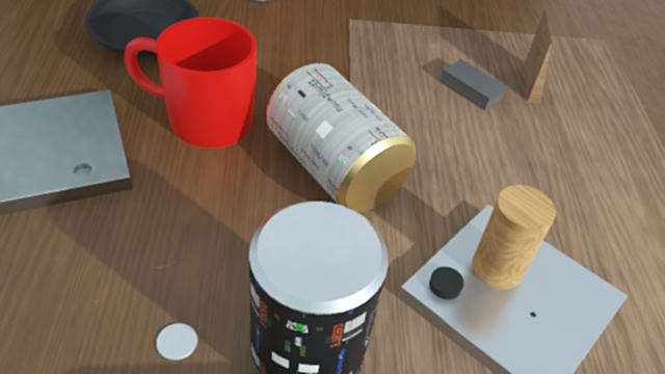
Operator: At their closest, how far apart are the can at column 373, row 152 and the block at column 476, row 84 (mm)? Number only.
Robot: 127
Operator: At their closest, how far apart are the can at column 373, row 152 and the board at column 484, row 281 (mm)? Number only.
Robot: 58
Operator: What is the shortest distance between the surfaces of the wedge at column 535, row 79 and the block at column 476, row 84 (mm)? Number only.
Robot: 26
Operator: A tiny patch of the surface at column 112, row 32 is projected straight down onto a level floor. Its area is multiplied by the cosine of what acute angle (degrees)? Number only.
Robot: 0
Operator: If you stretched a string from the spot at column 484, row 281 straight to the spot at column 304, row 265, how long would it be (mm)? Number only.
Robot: 174
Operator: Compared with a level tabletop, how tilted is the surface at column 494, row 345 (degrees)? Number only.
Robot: 0
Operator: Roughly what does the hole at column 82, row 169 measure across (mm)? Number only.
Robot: 14
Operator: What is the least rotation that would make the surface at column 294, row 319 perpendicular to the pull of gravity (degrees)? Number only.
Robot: 90
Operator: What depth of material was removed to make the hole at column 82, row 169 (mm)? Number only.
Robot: 5
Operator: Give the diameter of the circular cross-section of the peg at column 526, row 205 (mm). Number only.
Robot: 38
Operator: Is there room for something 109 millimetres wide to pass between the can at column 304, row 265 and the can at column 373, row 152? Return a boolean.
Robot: False
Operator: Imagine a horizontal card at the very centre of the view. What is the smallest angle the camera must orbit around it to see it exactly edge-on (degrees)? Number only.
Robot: 46
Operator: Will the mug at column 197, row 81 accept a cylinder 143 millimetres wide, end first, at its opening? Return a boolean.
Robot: False
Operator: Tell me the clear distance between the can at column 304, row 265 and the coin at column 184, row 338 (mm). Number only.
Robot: 36
